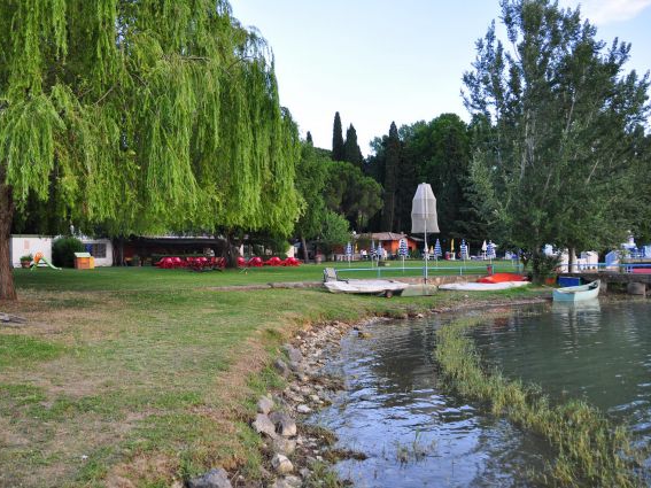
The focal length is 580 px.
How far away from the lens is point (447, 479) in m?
6.34

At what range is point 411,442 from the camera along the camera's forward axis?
748cm

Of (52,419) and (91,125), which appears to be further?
(91,125)

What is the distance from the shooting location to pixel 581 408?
8.66 metres

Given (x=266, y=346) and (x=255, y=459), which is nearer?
(x=255, y=459)

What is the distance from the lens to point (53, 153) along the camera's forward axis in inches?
405

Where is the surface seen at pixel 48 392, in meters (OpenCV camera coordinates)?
(-3.41, 1.82, 7.19)

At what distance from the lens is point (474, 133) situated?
36.5 m

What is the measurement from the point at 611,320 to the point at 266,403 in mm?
17393

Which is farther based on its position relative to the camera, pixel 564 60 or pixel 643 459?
pixel 564 60

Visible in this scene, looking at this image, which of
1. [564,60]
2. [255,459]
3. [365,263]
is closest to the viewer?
[255,459]

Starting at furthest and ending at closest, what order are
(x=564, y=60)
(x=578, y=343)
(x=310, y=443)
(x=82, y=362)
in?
(x=564, y=60) > (x=578, y=343) > (x=82, y=362) > (x=310, y=443)

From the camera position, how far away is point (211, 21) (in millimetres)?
14348

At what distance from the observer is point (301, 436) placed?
294 inches

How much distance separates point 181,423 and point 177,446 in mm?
599

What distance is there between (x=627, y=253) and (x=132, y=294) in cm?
3252

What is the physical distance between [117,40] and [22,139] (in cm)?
344

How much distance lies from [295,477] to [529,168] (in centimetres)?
3024

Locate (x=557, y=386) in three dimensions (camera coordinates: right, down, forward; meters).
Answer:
(4.33, 2.66, 10.67)

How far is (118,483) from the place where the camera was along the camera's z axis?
15.8 feet

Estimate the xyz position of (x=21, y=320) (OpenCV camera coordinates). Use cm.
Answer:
(-636, 161, 1223)

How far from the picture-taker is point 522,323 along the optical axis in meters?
20.6

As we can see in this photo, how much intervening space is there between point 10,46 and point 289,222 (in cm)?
751
